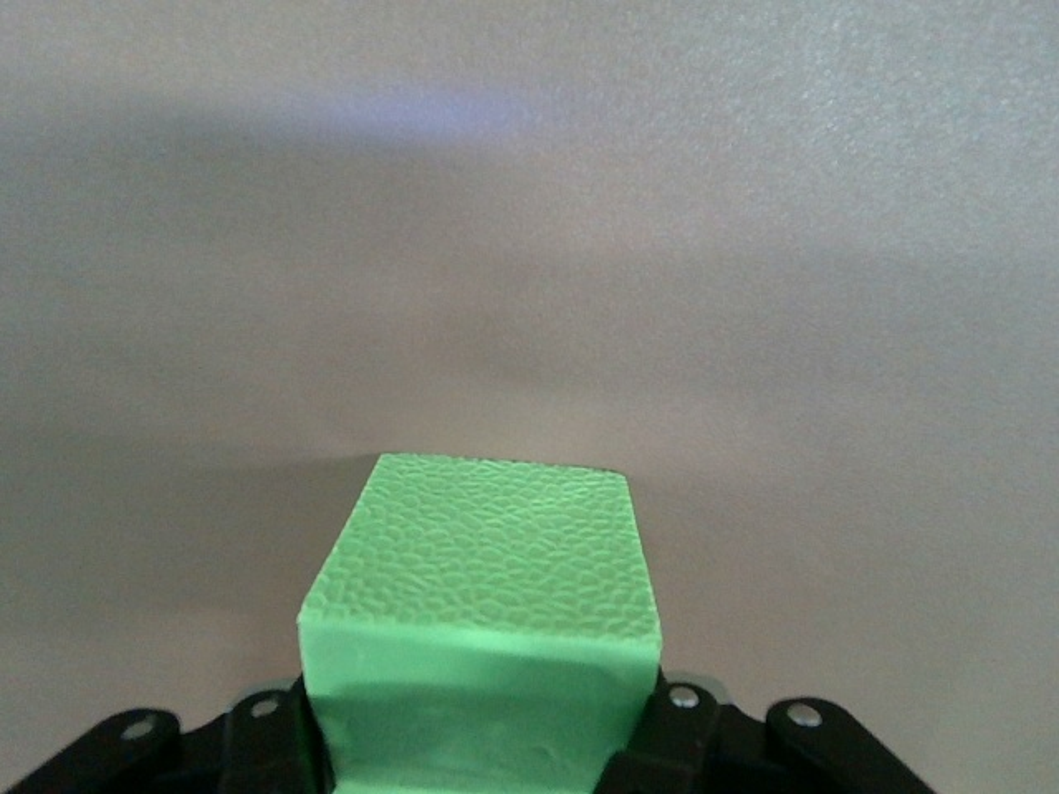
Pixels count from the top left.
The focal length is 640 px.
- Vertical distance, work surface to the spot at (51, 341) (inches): 0.0
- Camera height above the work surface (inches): 5.6
